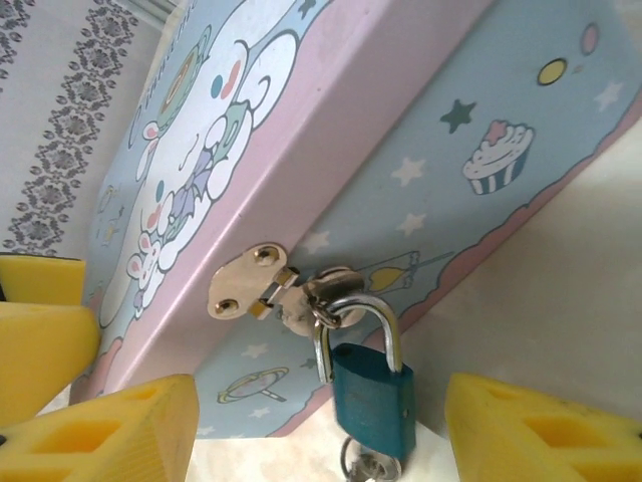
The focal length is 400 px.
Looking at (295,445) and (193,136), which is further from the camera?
(295,445)

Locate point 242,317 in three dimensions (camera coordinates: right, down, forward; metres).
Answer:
(-0.018, 0.017, 0.091)

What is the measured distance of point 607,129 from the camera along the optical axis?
0.298 feet

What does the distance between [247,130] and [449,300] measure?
78 millimetres

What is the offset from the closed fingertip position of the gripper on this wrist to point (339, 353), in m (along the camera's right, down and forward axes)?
(0.004, -0.005, 0.015)

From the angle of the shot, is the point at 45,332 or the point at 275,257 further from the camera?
the point at 45,332

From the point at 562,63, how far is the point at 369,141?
0.040 metres

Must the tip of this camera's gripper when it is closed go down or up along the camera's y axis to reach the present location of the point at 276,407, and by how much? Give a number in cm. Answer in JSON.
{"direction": "down", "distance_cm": 1.9}

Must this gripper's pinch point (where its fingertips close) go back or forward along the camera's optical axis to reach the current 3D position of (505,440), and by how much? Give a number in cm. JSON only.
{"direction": "back", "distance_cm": 2.8}

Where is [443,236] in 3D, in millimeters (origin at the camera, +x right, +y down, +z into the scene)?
(30, -2, 97)

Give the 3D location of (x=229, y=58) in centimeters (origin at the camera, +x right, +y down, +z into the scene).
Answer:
(-2.2, -4.5, 9.4)

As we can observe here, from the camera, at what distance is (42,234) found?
0.618m

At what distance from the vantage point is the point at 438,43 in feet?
0.201

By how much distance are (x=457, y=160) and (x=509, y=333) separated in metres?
0.050

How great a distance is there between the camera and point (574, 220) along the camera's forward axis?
3.85 inches

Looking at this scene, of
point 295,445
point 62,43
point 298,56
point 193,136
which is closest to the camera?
point 298,56

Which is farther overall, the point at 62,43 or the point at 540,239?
the point at 62,43

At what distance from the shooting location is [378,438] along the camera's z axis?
10.3cm

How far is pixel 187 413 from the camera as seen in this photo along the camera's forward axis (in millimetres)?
88

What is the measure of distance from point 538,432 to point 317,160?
0.208ft

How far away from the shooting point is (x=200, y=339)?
0.091 m

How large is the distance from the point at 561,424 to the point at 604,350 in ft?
0.084

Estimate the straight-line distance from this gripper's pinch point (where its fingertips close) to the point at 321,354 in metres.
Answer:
0.010

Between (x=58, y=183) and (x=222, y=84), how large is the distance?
668 mm

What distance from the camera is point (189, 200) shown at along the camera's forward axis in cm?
9.0

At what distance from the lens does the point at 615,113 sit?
0.289 feet

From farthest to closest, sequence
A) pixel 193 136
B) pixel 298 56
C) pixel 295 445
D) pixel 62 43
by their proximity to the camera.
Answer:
pixel 62 43 > pixel 295 445 > pixel 193 136 > pixel 298 56
